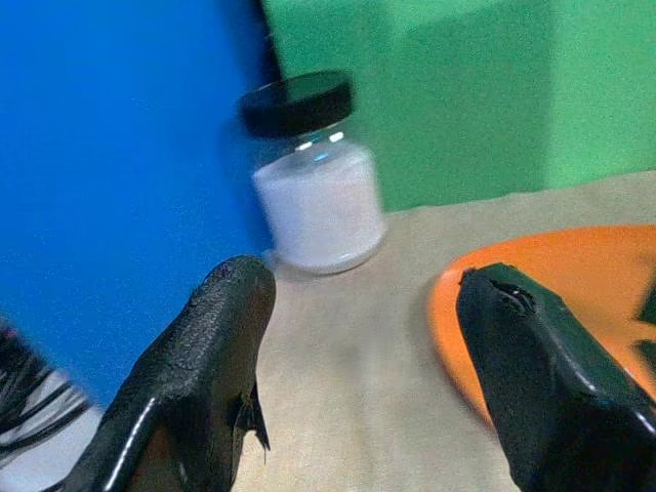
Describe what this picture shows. Two dark gripper fingers reach over a beige surface holding a clear jar of white contents with a black lid and a round orange dish-like object, with blue and green panels around them.
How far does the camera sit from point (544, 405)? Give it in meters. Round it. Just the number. 0.07
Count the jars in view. One jar
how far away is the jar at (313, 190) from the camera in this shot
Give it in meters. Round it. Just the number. 0.33
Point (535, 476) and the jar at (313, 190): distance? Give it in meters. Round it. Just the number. 0.28
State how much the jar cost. The jar's price can't be told from the photo.
